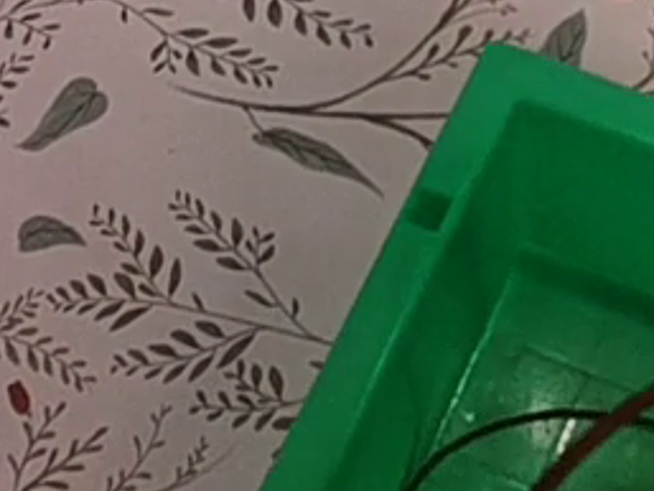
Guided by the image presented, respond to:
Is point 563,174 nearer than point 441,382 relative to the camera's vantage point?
Yes

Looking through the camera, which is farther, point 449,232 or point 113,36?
point 113,36

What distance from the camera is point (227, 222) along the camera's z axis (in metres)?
0.238

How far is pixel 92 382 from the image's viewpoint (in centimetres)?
23.1

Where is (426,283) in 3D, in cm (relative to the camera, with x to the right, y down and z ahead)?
(1.6, 0.6, 14.3)

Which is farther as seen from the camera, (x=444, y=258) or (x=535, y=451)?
(x=535, y=451)

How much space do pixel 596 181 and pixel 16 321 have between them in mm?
168

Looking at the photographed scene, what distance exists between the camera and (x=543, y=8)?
0.787 ft

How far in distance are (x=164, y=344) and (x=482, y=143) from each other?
0.388 feet

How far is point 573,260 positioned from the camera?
0.615ft

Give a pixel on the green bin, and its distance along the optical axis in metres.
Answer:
(344, 403), 0.138 metres

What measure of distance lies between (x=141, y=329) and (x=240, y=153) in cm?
5.6

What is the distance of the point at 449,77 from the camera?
23.9cm

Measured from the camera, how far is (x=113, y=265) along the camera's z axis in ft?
0.789

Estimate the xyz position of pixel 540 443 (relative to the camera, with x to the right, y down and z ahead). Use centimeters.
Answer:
(4.8, 4.7, 19.3)

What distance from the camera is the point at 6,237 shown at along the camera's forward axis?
25.1 centimetres

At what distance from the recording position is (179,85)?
0.840ft

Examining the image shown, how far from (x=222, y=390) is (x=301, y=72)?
0.093 m
